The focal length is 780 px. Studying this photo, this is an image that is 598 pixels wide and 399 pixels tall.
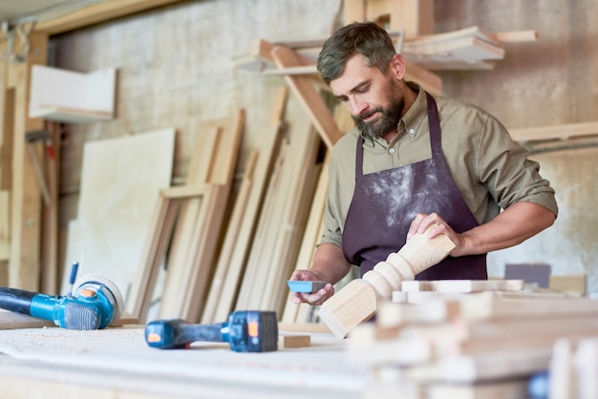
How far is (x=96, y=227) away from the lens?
6699mm

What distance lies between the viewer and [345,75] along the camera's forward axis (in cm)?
274

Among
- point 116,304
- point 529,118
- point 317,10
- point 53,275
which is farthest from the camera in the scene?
point 53,275

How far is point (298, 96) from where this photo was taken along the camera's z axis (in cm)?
489

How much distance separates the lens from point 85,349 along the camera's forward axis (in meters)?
1.91

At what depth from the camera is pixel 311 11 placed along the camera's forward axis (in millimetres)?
5754

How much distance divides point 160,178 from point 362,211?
3.69 m

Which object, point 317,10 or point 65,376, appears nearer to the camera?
point 65,376

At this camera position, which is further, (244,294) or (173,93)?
(173,93)

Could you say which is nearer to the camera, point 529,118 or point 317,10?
point 529,118

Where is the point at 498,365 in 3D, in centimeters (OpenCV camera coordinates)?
(28, 23, 110)

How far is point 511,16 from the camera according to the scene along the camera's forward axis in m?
4.92

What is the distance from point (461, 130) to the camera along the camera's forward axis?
2.76m

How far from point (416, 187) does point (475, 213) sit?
0.75ft

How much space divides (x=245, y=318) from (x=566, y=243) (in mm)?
3267

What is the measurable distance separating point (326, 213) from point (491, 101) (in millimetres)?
2189

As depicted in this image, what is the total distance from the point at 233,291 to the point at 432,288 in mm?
3708

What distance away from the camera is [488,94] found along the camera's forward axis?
4965 mm

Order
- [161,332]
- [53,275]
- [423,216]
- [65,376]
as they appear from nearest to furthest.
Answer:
[65,376] → [161,332] → [423,216] → [53,275]

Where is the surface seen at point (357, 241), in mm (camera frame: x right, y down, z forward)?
(221, 160, 2934)

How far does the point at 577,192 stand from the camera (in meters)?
4.60

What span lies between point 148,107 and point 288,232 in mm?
2102

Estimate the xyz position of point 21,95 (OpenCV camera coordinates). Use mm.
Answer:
(-2488, -929, 7004)
